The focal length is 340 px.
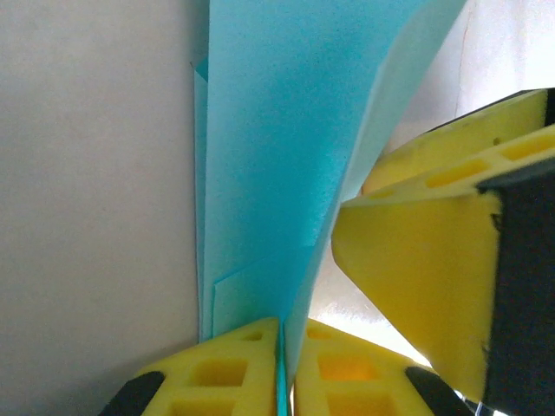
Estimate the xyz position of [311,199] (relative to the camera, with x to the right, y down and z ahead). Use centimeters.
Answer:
(1.0, -0.2, 9.7)

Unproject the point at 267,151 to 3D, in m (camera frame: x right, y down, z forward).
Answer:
(-0.003, -0.014, 0.082)

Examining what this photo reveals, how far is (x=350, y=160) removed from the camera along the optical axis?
0.351ft

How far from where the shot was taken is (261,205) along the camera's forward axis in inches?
3.29

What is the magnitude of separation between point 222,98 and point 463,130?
8.0cm

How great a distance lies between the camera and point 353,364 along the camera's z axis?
0.070 metres

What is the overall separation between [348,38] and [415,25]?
4.7cm

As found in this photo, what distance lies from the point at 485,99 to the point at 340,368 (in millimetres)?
203

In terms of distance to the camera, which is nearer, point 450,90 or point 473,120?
point 473,120

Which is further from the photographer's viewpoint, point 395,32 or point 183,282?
point 395,32

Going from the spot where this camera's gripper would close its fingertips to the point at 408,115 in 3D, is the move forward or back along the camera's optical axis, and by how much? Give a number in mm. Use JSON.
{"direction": "forward", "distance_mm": 46}

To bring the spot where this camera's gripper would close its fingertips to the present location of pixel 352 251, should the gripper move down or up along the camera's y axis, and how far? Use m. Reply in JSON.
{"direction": "up", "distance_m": 0.025}

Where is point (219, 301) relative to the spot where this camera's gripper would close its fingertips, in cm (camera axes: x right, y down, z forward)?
(-1.5, -1.3, -1.3)

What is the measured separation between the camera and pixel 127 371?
0.069 m

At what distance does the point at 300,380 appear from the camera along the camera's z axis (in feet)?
0.197

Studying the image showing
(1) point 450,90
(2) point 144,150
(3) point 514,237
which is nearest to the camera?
(3) point 514,237

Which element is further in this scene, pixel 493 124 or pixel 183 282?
pixel 493 124

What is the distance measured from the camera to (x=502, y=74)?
0.741ft

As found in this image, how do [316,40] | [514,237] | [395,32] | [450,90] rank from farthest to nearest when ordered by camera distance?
[450,90], [395,32], [316,40], [514,237]

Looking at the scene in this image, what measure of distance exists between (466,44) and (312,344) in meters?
0.174

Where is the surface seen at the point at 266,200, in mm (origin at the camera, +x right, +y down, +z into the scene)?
(-3, -2, 84)

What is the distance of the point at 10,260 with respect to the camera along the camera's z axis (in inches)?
2.07

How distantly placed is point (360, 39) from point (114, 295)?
0.096m

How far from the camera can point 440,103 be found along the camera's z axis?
0.160 meters

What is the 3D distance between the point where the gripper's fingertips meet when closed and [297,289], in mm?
13

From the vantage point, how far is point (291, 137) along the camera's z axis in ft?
0.287

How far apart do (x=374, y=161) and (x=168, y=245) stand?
8.0 cm
